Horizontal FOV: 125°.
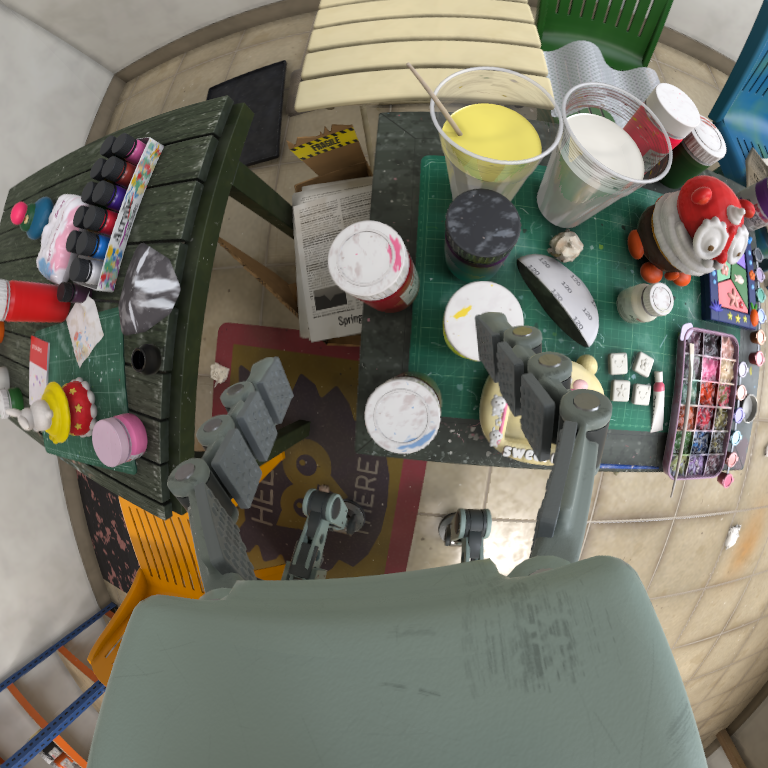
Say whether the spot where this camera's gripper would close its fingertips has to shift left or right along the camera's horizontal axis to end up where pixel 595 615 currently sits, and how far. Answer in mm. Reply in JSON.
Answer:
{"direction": "right", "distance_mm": 27}

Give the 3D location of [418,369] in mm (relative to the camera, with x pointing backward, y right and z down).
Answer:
(-378, 37, -16)

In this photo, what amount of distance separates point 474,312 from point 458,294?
0.018m

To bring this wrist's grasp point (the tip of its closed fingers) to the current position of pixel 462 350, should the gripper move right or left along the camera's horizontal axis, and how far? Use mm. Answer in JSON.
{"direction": "right", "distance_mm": 60}

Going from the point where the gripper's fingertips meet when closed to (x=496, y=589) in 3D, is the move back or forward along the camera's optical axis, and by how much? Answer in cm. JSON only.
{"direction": "back", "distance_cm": 11.1}

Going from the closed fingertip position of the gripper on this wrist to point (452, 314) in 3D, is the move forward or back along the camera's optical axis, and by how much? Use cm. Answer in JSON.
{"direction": "forward", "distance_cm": 10.4}

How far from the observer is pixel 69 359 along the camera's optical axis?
0.382 metres

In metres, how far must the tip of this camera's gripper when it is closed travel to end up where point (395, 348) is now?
0.236

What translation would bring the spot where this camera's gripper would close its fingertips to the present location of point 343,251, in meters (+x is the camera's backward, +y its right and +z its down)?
(-0.111, -0.030, -0.097)

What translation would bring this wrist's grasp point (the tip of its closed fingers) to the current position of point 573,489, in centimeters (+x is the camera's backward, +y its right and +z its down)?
(8.7, 4.1, 2.9)

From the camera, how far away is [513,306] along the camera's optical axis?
0.246m

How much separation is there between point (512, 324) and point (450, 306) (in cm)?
4.9

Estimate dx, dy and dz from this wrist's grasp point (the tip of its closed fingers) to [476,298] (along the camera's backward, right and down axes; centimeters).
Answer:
(-10.0, 7.1, -5.7)

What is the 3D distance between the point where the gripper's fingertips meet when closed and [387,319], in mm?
241

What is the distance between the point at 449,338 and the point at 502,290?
0.055 metres

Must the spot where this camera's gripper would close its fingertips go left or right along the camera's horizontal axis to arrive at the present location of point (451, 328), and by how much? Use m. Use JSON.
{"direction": "right", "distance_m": 0.052}

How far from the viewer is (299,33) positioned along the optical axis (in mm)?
751

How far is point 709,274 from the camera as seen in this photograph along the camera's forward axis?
0.284 m

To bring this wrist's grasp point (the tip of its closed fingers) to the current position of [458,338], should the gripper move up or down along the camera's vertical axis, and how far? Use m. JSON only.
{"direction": "up", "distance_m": 0.027}

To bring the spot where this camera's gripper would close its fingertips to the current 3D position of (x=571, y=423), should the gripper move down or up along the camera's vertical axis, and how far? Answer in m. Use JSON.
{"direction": "down", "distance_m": 0.017}
